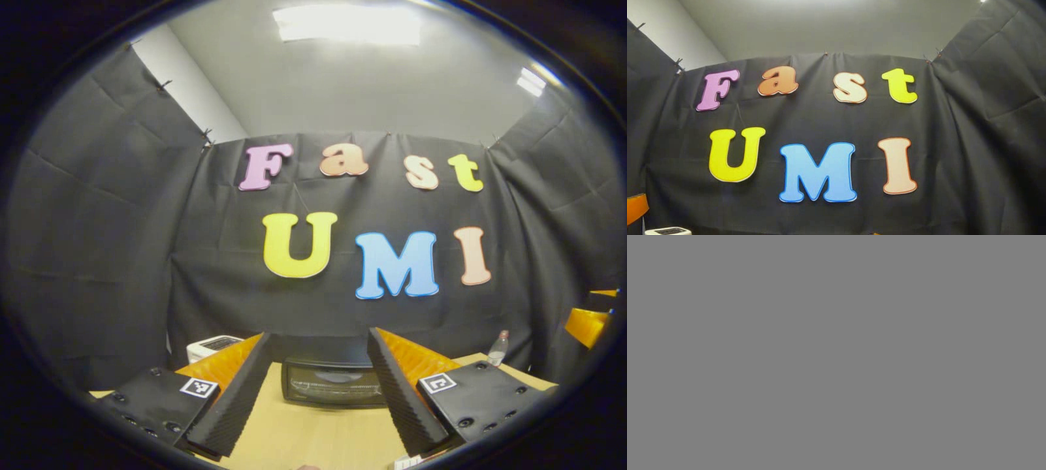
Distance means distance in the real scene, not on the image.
Find the distance between the point at x=906, y=197 and the point at x=795, y=165. A rough figure will do.
0.52 m.
How far from the camera would you say the point at x=811, y=134 is? A rough figure will do.
0.90 m.
what depth is the point at x=797, y=20 at
A rough figure will do.
1.98 m.
farther from camera: the point at x=710, y=88 or the point at x=795, y=165?
The point at x=710, y=88.
How far does the point at x=906, y=197 lie from the point of view of this shot? A rough figure will do.
0.75 m.
